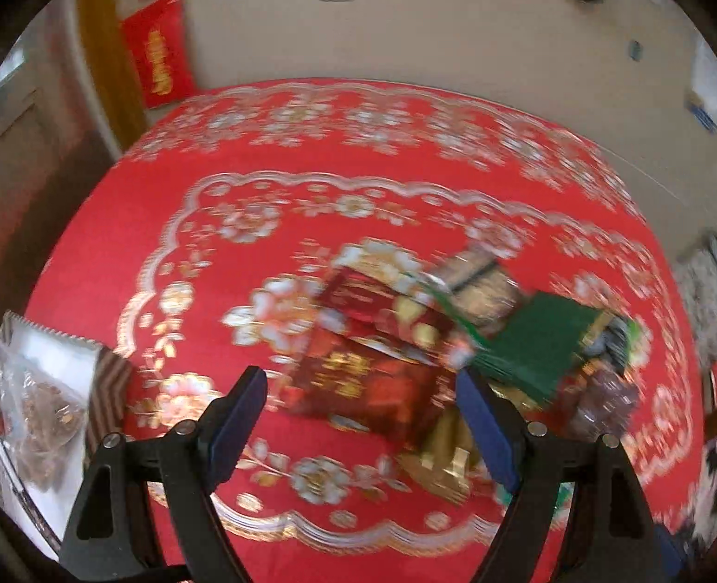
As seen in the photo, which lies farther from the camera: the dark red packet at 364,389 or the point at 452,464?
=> The dark red packet at 364,389.
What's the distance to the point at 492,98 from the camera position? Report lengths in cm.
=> 38.8 cm.
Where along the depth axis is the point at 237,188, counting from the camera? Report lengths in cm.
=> 23.3 cm.
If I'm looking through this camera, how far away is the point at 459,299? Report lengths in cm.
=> 16.0 cm.
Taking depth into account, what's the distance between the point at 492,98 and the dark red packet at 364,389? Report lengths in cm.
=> 52.9 cm.
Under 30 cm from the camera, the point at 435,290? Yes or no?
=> Yes.
